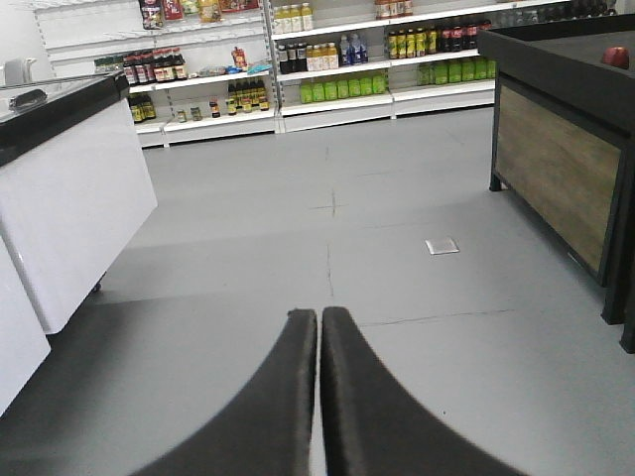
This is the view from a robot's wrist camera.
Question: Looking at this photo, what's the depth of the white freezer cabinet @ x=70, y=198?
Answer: around 1.34 meters

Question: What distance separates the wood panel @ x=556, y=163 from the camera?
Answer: around 1.71 meters

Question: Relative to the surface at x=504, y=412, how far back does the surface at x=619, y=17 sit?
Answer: around 0.89 meters

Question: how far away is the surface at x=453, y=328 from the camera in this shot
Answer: around 1.55 meters

